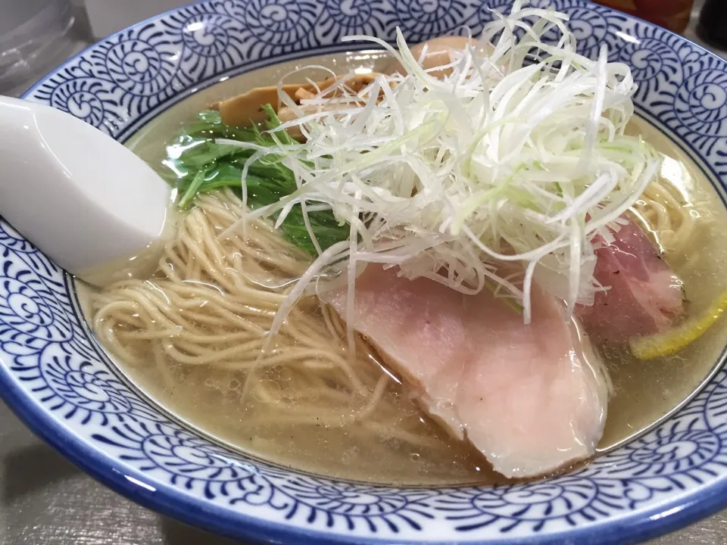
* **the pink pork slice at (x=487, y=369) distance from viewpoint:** 210 millimetres.
